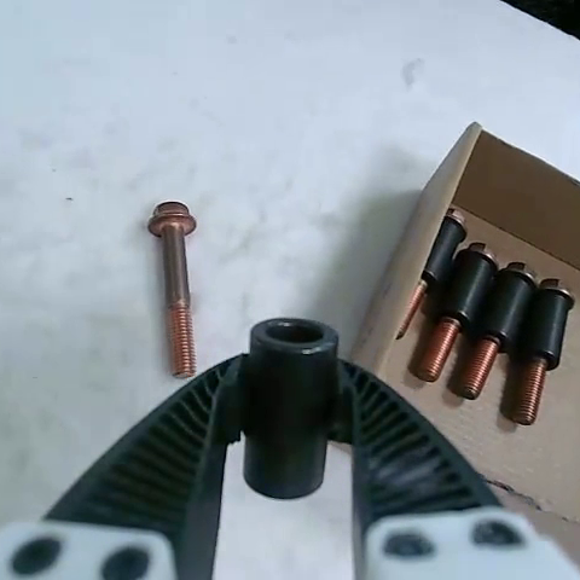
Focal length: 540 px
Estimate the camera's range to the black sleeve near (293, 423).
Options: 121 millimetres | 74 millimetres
121 millimetres
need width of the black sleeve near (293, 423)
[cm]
2.0 centimetres
